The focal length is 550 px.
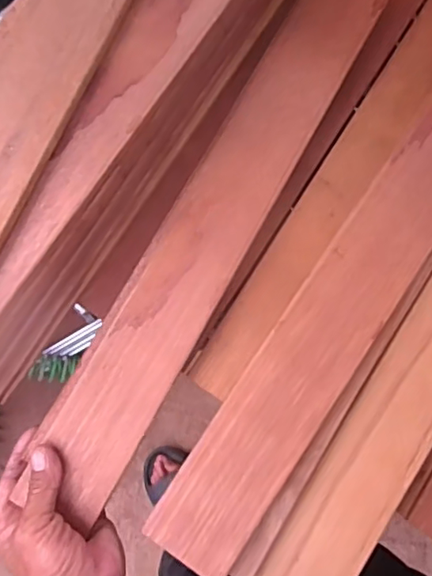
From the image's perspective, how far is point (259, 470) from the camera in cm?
39.0

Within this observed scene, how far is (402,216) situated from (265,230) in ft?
0.35

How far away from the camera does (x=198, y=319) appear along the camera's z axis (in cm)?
42.2

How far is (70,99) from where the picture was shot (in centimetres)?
37.3

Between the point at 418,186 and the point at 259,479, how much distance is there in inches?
9.60

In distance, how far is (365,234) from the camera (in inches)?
15.99

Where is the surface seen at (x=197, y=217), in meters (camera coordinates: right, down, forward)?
(-0.015, -0.057, 0.431)

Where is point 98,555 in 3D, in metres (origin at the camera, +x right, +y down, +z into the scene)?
(-0.081, 0.183, 0.392)

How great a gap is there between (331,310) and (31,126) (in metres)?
0.25

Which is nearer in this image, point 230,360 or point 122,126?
point 122,126

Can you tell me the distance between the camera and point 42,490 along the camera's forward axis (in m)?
0.40

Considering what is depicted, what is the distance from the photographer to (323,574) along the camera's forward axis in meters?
0.40

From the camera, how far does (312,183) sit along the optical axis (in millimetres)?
457

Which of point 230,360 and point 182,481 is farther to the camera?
point 230,360

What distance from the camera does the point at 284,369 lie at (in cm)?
39.7

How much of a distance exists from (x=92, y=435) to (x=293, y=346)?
6.43 inches

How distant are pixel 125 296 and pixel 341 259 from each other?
17.0 centimetres

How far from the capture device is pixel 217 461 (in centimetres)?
39.1

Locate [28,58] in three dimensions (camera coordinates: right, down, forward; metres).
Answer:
(-0.129, -0.160, 0.373)

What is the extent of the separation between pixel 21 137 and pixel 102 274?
0.416ft

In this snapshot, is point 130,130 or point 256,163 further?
point 256,163
